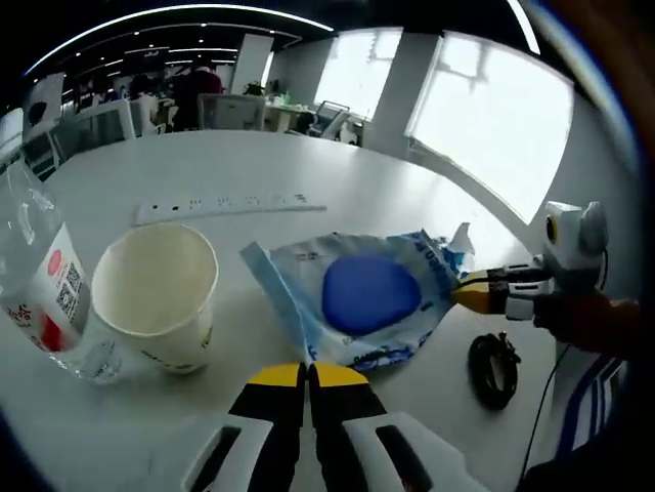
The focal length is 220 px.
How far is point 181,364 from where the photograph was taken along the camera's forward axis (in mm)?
109

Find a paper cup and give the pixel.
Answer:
(160, 292)

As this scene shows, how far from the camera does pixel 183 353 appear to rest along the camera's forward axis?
0.330 feet

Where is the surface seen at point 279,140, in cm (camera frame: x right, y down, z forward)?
(-11.8, -35.0, 57.0)

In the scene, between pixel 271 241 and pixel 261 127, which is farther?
pixel 261 127

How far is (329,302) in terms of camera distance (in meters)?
0.15

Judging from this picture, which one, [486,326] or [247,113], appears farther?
[247,113]

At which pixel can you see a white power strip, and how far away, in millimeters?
(230, 208), 279 millimeters

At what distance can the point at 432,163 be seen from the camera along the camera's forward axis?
6.663ft

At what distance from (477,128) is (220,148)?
238.5cm

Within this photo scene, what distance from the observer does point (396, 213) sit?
0.38 meters

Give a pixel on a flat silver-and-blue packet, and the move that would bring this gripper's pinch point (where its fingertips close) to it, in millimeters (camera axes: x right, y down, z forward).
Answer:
(368, 296), offset (42, -21, 43)

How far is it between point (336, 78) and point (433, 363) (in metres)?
4.34

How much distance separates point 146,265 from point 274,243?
154mm

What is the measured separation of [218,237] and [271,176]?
19.0 centimetres

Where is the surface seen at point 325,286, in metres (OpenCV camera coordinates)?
(0.005, 0.021, 0.164)

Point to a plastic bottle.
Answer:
[37, 277]

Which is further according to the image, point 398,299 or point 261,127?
point 261,127

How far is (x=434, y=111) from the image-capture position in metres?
1.85

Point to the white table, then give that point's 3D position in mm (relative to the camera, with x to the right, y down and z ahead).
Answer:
(337, 175), at (38, -178, 440)

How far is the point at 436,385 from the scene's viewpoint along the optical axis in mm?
158

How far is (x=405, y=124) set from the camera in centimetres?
218.2
